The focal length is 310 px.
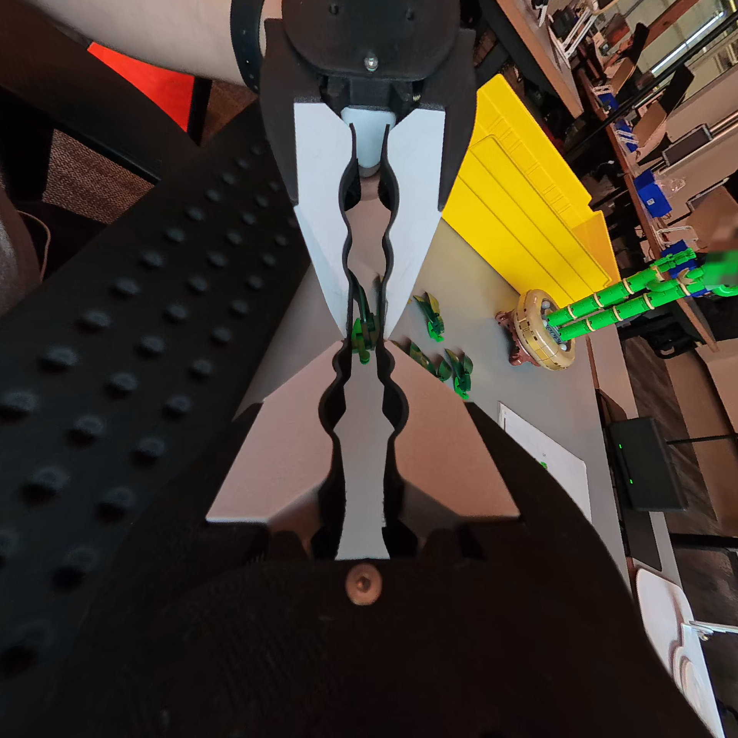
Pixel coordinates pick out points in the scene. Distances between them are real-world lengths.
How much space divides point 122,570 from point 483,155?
41.5cm

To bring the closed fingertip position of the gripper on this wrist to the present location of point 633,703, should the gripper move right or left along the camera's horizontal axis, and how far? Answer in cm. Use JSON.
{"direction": "right", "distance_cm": 3.5}

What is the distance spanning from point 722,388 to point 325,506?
23.726ft

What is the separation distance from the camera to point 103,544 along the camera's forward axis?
0.117 m

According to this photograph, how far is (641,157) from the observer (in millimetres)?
3271

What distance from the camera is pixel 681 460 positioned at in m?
3.170

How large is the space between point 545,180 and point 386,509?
0.566 meters

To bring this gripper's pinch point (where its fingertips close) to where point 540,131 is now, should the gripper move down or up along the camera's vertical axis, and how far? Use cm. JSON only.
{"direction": "up", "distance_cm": 33.9}

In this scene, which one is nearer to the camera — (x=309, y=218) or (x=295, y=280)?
(x=309, y=218)

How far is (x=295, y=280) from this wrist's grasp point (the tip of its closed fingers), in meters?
0.089

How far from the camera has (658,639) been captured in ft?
1.187

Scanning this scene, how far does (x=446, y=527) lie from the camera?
0.064m

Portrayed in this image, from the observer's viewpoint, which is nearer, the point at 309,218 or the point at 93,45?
the point at 309,218

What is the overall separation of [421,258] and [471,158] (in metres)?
0.273

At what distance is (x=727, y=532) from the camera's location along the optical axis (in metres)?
3.110

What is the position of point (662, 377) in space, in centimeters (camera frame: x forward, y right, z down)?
(387.7, 367.0, 10.8)

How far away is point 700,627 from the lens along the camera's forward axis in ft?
1.268

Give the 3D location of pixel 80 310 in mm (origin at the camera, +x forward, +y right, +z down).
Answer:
(138, -129, -26)

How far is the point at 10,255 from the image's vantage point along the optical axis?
6.96 inches

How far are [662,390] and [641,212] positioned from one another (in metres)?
2.666

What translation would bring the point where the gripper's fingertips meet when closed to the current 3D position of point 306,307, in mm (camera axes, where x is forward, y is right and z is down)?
(81, -46, -34)

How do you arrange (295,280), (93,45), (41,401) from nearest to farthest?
(41,401), (295,280), (93,45)

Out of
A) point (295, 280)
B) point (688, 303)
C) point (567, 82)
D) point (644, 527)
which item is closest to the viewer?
point (295, 280)

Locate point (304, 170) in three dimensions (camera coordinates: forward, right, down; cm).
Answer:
(13.5, -2.8, -8.7)

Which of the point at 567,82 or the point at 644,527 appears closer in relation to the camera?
the point at 644,527

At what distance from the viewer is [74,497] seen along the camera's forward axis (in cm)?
11.7

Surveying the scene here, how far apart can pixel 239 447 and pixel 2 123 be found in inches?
18.47
